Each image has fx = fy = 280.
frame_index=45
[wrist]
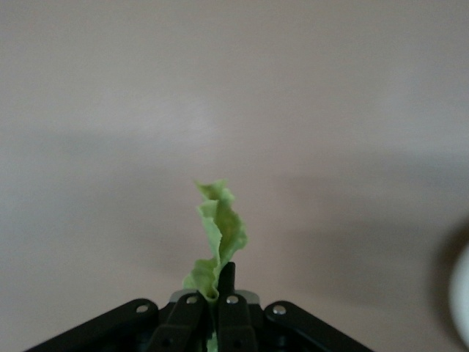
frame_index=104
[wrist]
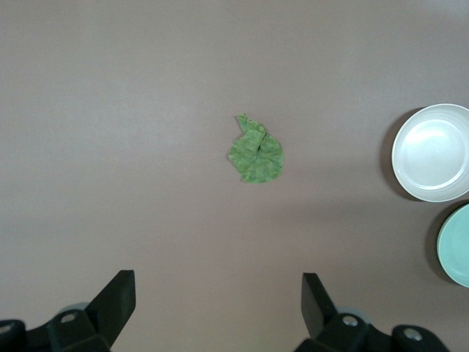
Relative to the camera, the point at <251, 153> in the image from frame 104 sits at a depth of 23.1 inches.
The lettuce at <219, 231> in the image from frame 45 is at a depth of 6.0 inches.
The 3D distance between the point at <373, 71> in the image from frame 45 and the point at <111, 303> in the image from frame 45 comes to 17.1 inches.
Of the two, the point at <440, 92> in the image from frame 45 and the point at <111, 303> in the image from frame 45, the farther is the point at <111, 303> in the image from frame 45.
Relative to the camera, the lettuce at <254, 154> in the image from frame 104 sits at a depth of 23.1 inches.
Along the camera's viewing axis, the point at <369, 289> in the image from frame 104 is 24.7 inches out.
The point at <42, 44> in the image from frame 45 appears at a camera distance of 14.2 inches.
